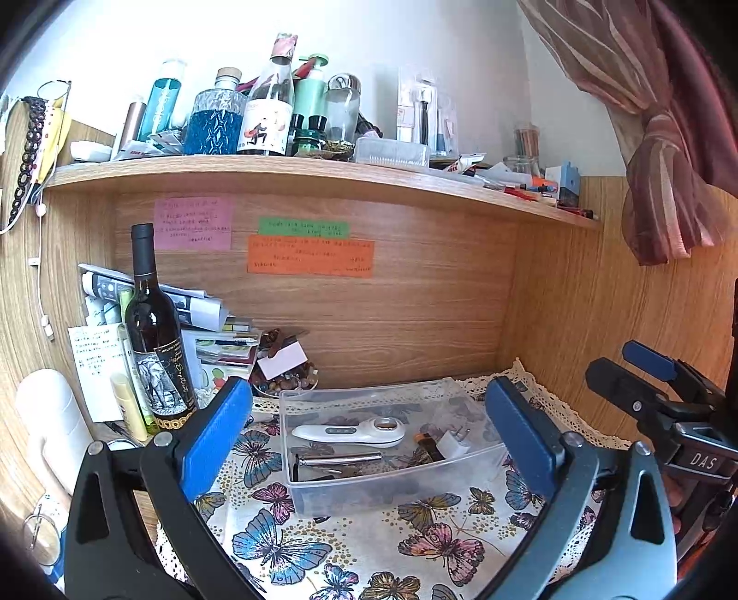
Can you measure the white plug adapter at (453, 442) to the dark wine bottle at (155, 333) in cm?
Approx. 37.8 cm.
Can you measure the wooden shelf at (323, 173) to the metal rod at (344, 458) in cm?
Approx. 31.9 cm.
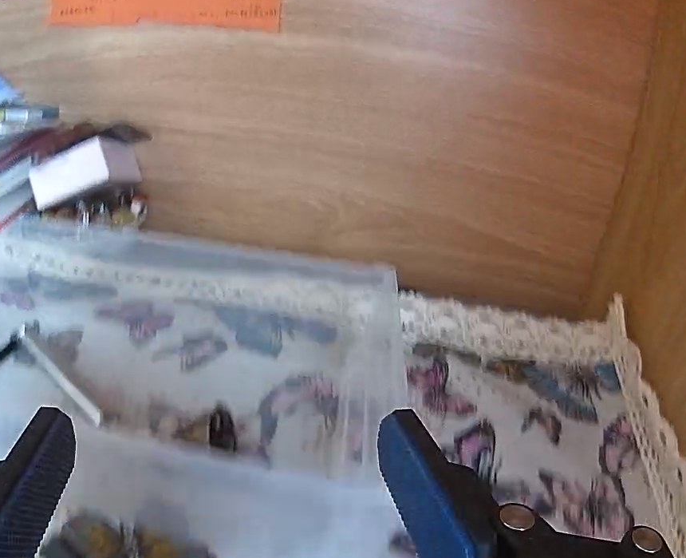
Can you measure the silver metal rod at (62, 380) to the white box at (86, 168) in cm?
Approx. 17.3 cm.
Can you measure pixel (215, 322) to pixel (581, 170) in cm?
Approx. 33.1 cm.
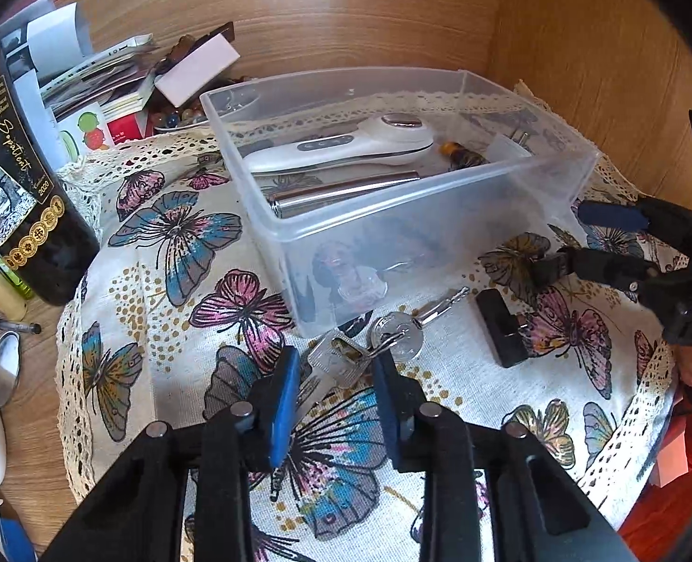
Can you measure the metal disc at (408, 339) to pixel (526, 135) in cm?
Approx. 22.2 cm.
Can you measure pixel (300, 111) to pixel (502, 304) in cm?
Approx. 22.7 cm.
